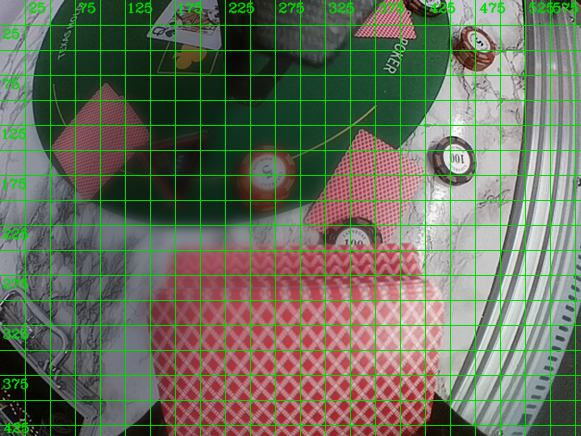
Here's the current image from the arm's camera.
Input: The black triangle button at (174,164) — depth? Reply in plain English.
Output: The distance between the lens and the black triangle button at (174,164) is 9.0 inches.
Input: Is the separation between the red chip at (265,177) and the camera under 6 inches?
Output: no
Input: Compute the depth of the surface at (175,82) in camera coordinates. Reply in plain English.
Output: Along the camera's viewing axis, the surface at (175,82) is 9.4 inches out.
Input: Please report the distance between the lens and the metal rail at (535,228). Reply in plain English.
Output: The metal rail at (535,228) has a depth from the camera of 9.0 inches.
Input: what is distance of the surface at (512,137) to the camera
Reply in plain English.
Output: The distance from the camera to the surface at (512,137) is 9.2 inches.
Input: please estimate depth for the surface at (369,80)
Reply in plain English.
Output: The surface at (369,80) has a depth from the camera of 9.4 inches.
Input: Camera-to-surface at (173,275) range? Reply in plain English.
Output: Along the camera's viewing axis, the surface at (173,275) is 2.6 inches out.
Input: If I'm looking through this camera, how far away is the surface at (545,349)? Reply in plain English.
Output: The surface at (545,349) lies at roughly 8.6 inches from the camera.
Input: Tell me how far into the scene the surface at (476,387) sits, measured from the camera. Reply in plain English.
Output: The camera sees the surface at (476,387) at a depth of 8.6 inches.
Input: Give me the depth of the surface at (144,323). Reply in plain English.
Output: In camera coordinates, the surface at (144,323) has a depth of 8.9 inches.
